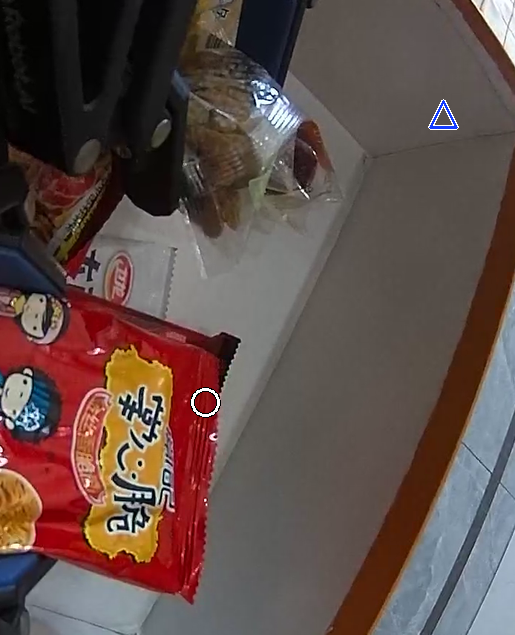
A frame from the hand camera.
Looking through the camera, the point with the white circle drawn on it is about 155 mm away.
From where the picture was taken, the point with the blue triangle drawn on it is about 247 mm away.
